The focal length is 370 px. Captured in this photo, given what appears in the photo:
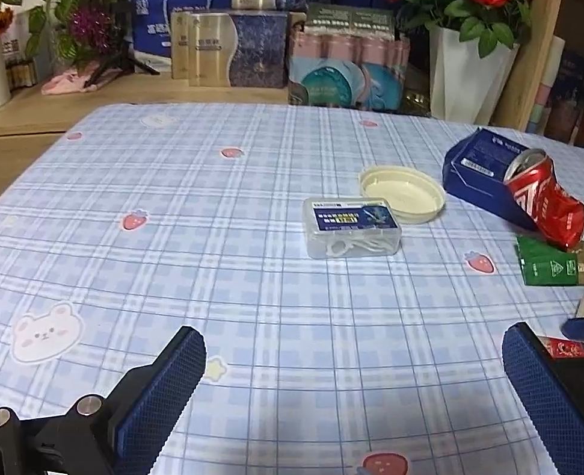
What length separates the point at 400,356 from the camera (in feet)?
0.76

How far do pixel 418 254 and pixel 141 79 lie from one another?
0.81m

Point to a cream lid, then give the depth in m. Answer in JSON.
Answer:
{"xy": [402, 191], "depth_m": 0.389}

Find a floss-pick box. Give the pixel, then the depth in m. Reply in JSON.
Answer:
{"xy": [352, 224], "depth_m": 0.296}

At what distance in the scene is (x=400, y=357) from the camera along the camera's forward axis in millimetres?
230

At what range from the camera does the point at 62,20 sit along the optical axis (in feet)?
2.29

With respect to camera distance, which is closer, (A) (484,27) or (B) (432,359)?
(B) (432,359)

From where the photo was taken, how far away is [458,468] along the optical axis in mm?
166

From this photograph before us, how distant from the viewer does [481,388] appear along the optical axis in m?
0.21

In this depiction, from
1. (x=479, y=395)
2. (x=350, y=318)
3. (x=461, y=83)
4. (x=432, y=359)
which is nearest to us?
(x=479, y=395)

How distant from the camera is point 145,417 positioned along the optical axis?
3.00 inches

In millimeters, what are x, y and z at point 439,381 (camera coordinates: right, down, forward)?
(93, 95, 214)

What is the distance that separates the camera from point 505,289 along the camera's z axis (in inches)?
10.94

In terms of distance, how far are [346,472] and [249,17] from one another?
75.9 centimetres

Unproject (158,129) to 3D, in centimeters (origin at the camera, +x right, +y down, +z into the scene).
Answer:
(-19.8, -15.1, 49.8)

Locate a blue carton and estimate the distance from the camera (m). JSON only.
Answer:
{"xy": [480, 167], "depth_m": 0.365}

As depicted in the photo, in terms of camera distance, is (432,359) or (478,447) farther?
(432,359)

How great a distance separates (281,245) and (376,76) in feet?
1.31

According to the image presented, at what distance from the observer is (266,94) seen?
71.9cm

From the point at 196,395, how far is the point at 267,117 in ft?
1.43
